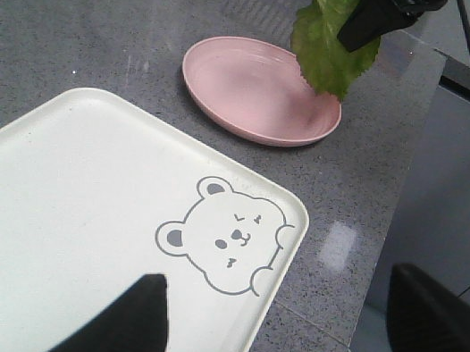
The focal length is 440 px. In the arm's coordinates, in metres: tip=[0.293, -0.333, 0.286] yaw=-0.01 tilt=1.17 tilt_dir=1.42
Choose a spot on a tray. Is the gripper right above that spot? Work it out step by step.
Tray: at (113, 198)
Where the gripper would land: below the picture
Gap right in the picture: about -0.069 m
Gap up in the picture: about 0.191 m
Picture right, in the arm's axes = (cos(yaw), sin(yaw)) = (cos(-0.01), sin(-0.01)) = (1.000, -0.010)
Picture up, in the arm's axes = (-sin(yaw), cos(yaw)) = (0.010, 1.000)
Move = gap right * picture right + gap up * picture up = -0.069 * (1.000, -0.010) + 0.191 * (0.010, 1.000) = (-0.067, 0.192) m
New position = tip + move = (0.293, -0.333) + (-0.067, 0.192) = (0.226, -0.141) m
Distance to move = sqrt((-0.067)^2 + 0.192^2) = 0.203 m
Lined up (within 0.02 m)? 0.203 >= 0.02, so no
